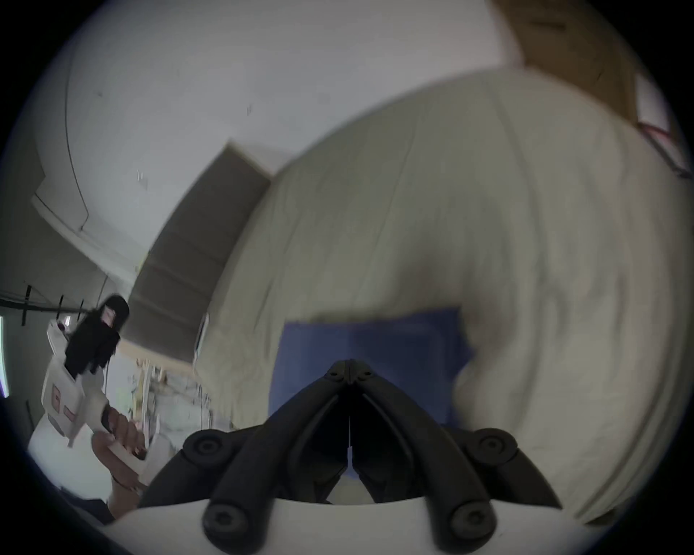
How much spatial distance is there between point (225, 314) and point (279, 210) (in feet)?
1.137

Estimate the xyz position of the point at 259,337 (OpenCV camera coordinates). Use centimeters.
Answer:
(-16.3, 11.2, 35.2)

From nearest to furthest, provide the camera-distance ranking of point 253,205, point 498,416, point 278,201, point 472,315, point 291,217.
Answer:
point 498,416 → point 472,315 → point 291,217 → point 278,201 → point 253,205

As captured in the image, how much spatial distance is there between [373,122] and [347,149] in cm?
11.8

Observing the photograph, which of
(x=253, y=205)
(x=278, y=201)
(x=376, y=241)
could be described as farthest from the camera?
(x=253, y=205)

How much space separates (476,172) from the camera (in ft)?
0.667

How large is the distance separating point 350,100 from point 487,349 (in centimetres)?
104.0

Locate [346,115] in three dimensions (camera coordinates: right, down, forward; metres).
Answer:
(-0.004, -0.663, 0.670)

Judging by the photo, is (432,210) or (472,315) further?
(432,210)

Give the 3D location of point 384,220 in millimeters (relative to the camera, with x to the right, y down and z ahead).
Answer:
(51, -78, 270)

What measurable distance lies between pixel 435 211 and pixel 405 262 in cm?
7.4

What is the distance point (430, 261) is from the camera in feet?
0.667

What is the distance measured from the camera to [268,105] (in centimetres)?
73.7

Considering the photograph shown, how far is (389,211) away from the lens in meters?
0.272

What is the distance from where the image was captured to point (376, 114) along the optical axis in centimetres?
47.2

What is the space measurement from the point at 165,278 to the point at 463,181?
98.0 cm

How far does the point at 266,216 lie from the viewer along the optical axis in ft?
2.096

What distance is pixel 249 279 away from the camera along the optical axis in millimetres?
501

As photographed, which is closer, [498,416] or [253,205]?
[498,416]

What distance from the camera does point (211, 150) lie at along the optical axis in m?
0.985

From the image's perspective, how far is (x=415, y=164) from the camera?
10.98 inches

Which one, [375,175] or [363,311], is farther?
[375,175]

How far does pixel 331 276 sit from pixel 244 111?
1121 millimetres
